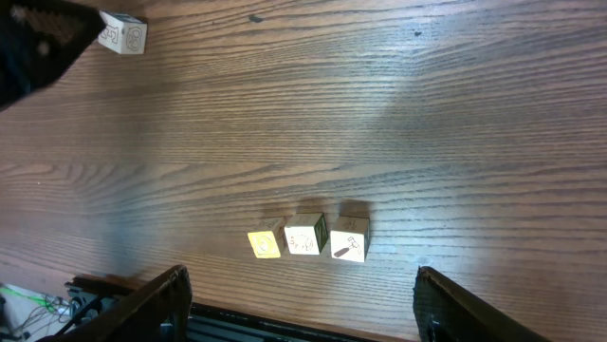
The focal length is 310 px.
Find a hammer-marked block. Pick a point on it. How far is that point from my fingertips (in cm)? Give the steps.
Where the fingertips would meet: at (300, 283), depth ~ 9.5 cm
Hammer-marked block: at (351, 236), depth ~ 26.9 cm
Ahead = object depth - fingertip depth = 26.9 - 9.5 = 17.4 cm
Right of the fingertips ~ 4.4 cm
Down from the fingertips ~ 2.3 cm
Distance = sqrt(ahead**2 + right**2 + down**2) = sqrt(17.4**2 + 4.4**2 + 2.3**2) = 18.1 cm
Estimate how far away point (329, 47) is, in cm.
25.1
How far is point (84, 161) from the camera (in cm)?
41.6
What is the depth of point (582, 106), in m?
0.204
